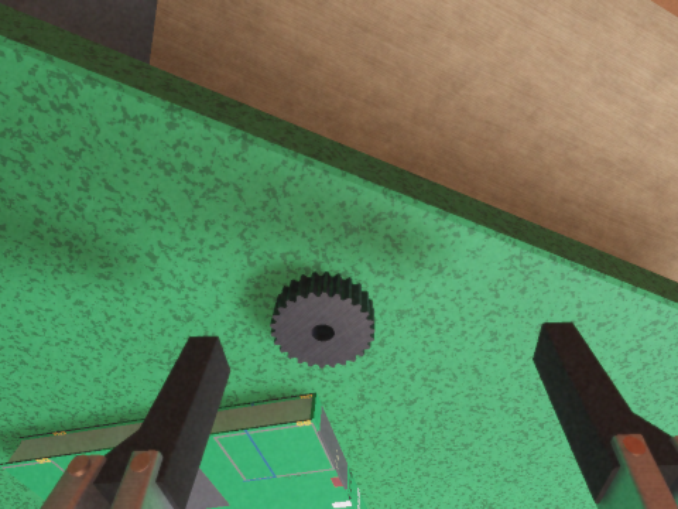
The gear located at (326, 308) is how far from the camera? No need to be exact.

Its depth is about 160 mm.

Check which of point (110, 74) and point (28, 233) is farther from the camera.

Point (28, 233) lies farther out.

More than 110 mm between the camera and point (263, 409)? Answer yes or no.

yes

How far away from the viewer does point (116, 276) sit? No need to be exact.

Somewhere near 172 mm.

